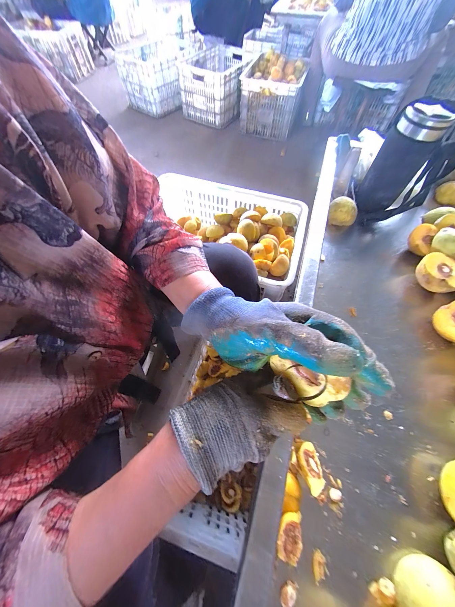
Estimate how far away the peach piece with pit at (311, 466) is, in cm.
25.8
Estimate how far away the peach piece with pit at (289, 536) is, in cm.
22.9
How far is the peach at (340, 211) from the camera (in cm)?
46.4
